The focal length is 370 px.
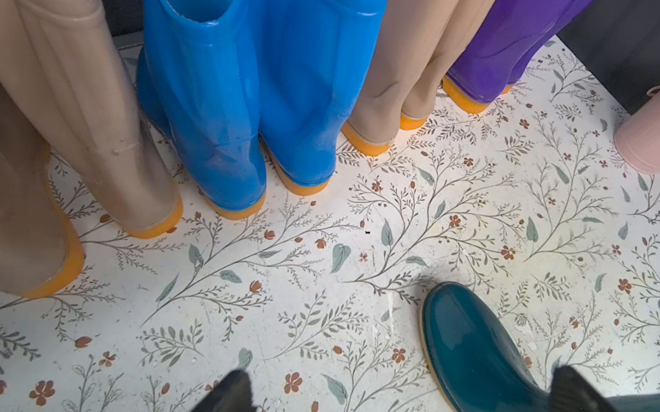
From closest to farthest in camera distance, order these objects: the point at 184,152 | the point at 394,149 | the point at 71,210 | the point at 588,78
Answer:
the point at 184,152, the point at 71,210, the point at 394,149, the point at 588,78

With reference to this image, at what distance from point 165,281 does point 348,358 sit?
190mm

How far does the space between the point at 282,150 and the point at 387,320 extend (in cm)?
19.8

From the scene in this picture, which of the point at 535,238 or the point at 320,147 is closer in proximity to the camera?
the point at 320,147

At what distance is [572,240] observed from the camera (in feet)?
1.467

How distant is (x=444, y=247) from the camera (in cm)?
43.1

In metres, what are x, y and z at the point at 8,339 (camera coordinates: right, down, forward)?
(-0.261, 0.101, 0.374)

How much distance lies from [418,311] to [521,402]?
132 mm

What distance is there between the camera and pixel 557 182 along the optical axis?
48.2 cm

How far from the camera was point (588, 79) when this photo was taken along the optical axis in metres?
0.573

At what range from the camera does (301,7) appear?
0.791 feet

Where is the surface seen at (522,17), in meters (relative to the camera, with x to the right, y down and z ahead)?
(0.215, -0.198, 0.372)

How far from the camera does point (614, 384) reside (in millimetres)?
379

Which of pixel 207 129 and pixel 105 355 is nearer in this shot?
pixel 207 129

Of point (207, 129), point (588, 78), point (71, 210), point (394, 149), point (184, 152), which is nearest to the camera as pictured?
point (207, 129)

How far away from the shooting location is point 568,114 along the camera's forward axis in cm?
53.5

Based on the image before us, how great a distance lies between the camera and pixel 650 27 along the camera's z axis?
51.6 centimetres

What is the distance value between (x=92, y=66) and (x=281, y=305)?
254 millimetres

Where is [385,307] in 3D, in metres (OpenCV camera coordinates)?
(0.062, 0.101, 0.401)

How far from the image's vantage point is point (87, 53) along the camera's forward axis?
207 millimetres

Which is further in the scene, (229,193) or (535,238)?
(535,238)

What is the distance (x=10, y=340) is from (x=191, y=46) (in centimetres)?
31.5

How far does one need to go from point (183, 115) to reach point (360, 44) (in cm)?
14.4
